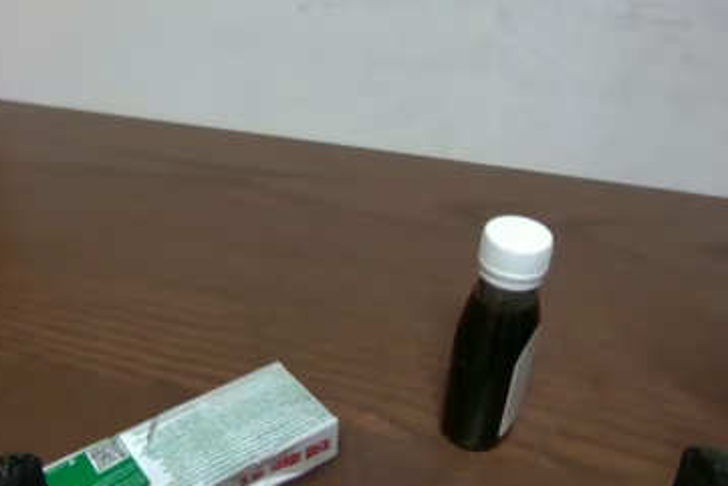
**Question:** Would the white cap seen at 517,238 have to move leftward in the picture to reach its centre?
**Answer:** yes

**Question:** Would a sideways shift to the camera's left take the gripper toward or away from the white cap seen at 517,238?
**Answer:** away from

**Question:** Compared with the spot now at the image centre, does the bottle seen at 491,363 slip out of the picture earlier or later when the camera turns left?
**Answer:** earlier

